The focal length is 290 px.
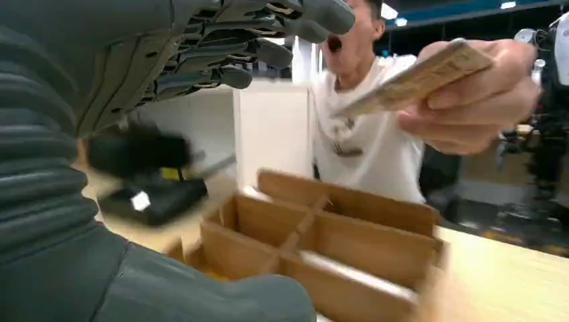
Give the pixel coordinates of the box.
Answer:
[336,235]

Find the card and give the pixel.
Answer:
(416, 76)

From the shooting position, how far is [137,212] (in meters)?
0.500
